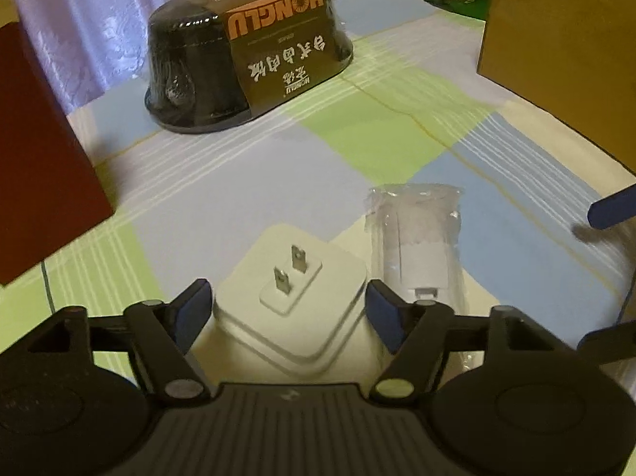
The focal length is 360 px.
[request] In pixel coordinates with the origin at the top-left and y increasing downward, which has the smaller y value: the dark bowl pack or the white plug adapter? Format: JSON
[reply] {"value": "the dark bowl pack"}
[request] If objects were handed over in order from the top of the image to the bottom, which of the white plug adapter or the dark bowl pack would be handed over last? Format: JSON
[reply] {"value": "the white plug adapter"}
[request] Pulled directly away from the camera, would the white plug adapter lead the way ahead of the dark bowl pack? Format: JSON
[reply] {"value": "no"}
